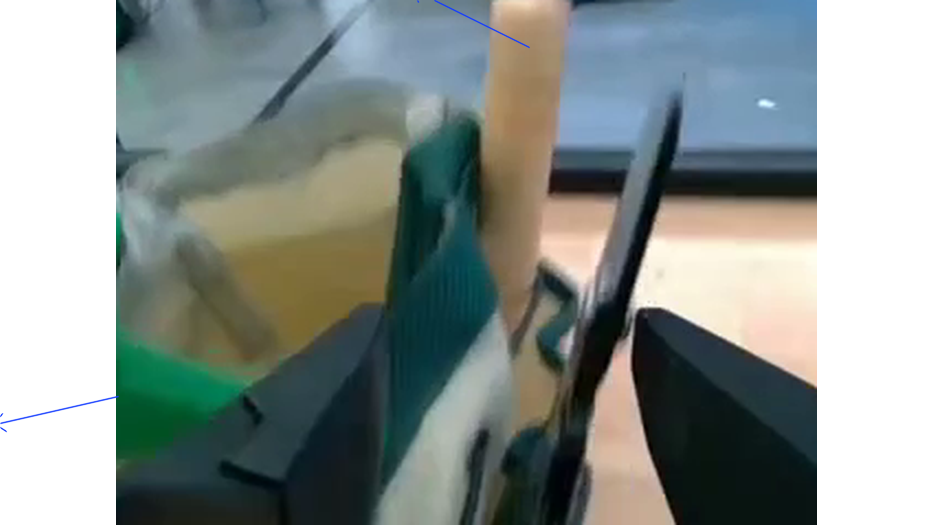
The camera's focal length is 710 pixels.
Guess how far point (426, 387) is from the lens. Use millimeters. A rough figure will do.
137mm

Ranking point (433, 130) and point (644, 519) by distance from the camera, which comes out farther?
Point (644, 519)

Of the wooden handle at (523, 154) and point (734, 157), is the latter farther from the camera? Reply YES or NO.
YES

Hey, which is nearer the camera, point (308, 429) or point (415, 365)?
Point (308, 429)

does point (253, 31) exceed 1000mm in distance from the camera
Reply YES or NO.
YES

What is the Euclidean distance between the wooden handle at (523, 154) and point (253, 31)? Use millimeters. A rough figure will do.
3202mm

